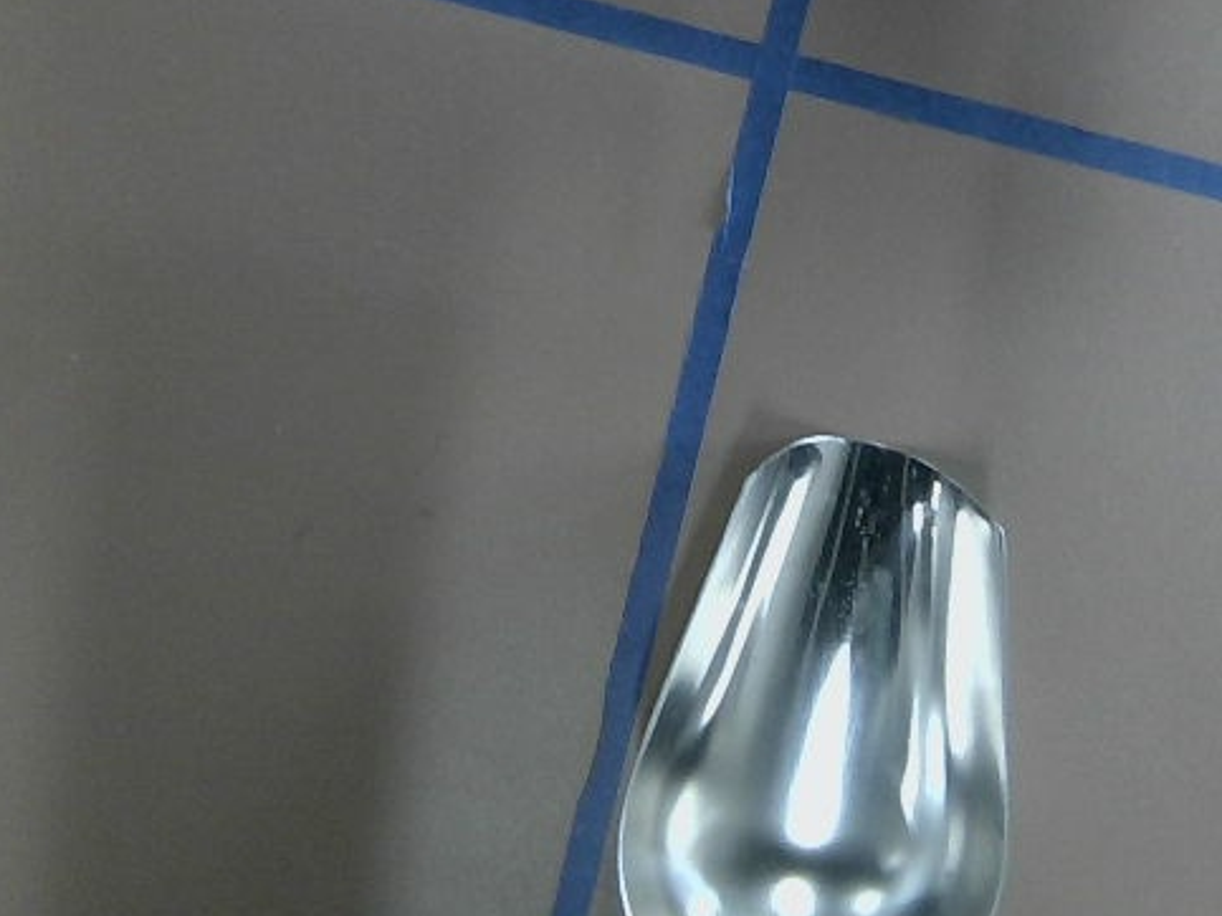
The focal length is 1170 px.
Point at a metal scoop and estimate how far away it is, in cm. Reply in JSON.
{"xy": [815, 816], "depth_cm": 31.3}
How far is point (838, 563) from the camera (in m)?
0.316
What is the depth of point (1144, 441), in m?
0.339
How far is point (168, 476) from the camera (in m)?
0.307
